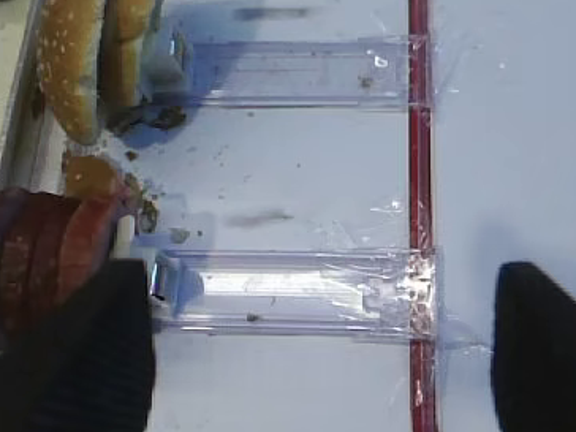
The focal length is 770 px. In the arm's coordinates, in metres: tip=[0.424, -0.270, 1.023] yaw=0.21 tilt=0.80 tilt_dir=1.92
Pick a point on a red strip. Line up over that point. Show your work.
Red strip: pixel (415, 68)
Spot straight below the gripper: (391, 398)
Error right in the picture ≈ 0.016 m
Error up in the picture ≈ 0.152 m
Picture right, in the arm's axes = (cos(yaw), sin(yaw)) = (cos(0.21), sin(0.21)) = (0.978, 0.208)
Picture up, in the arm's axes = (-sin(yaw), cos(yaw)) = (-0.208, 0.978)
Move = error right × picture right + error up × picture up = 0.016 × (0.978, 0.208) + 0.152 × (-0.208, 0.978) = (-0.016, 0.152) m
Target = tip + move = (0.424, -0.270) + (-0.016, 0.152) = (0.408, -0.118) m
Distance to move = √((-0.016)² + 0.152²) = 0.153 m
Lined up before moving (within 0.02 m)? 0.153 ≥ 0.02, so no
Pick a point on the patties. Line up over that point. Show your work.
Patties: pixel (27, 261)
Spot straight below the gripper: (391, 398)
Error right in the picture ≈ -0.135 m
Error up in the picture ≈ 0.045 m
Picture right, in the arm's axes = (cos(yaw), sin(yaw)) = (cos(0.21), sin(0.21)) = (0.978, 0.208)
Picture up, in the arm's axes = (-sin(yaw), cos(yaw)) = (-0.208, 0.978)
Move = error right × picture right + error up × picture up = -0.135 × (0.978, 0.208) + 0.045 × (-0.208, 0.978) = (-0.141, 0.016) m
Target = tip + move = (0.424, -0.270) + (-0.141, 0.016) = (0.283, -0.254) m
Distance to move = √((-0.141)² + 0.016²) = 0.142 m
Lined up before moving (within 0.02 m)? 0.142 ≥ 0.02, so no
